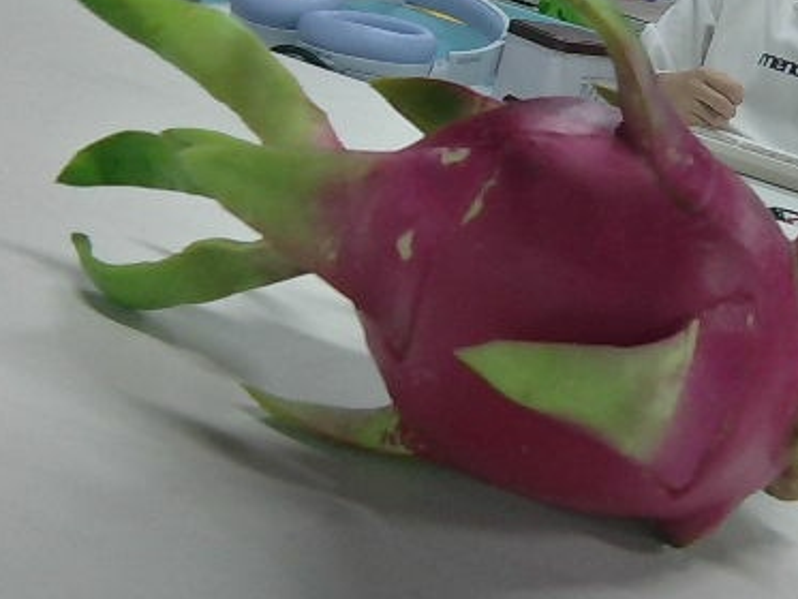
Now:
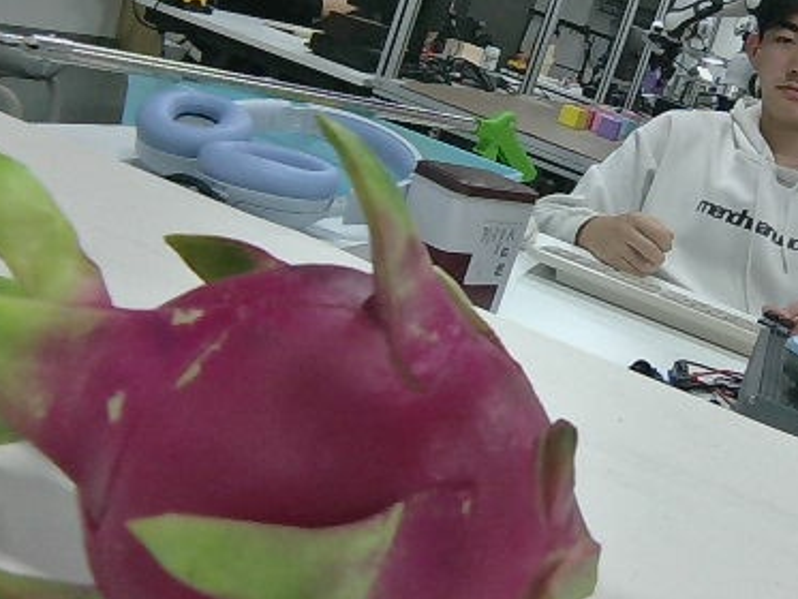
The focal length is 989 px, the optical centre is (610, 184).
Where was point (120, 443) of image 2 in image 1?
[417, 279]
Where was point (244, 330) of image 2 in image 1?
[515, 164]
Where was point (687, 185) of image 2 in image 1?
[748, 38]
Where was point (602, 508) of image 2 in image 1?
hidden
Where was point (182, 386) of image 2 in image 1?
[469, 221]
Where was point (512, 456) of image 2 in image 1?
[778, 271]
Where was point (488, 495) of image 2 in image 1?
[765, 308]
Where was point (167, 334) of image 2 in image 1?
[440, 173]
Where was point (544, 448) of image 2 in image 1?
out of view
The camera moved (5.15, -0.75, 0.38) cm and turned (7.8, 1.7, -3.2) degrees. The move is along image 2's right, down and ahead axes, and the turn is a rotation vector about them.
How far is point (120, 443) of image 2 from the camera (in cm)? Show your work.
Same point in image 1: (417, 279)
Lens distortion: small
Without the rotation = (417, 279) rotated by (-7.8, -1.7, 3.2) degrees = (373, 406)
Parallax in x = 373 − 120 = 253 px
Pixels from centre = 373 − 610 = -237 px
Depth = (focal length × move right − pixels from centre × move ahead) ÷ parallax = (989 × 5.15 − (-237) × 0.38) ÷ 253 = (5093.35 − (-90.06)) ÷ 253 = 5183.41 ÷ 253 = 20.5 cm
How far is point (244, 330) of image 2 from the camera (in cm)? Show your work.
Same point in image 1: (515, 164)
Lens distortion: small
Without the rotation = (515, 164) rotated by (-7.8, -1.7, 3.2) degrees = (482, 293)
Parallax in x = 482 − 244 = 238 px
Pixels from centre = 482 − 610 = -128 px
Depth = (focal length × move right − pixels from centre × move ahead) ÷ parallax = (989 × 5.15 − (-128) × 0.38) ÷ 238 = (5093.35 − (-48.64)) ÷ 238 = 5141.99 ÷ 238 = 21.6 cm
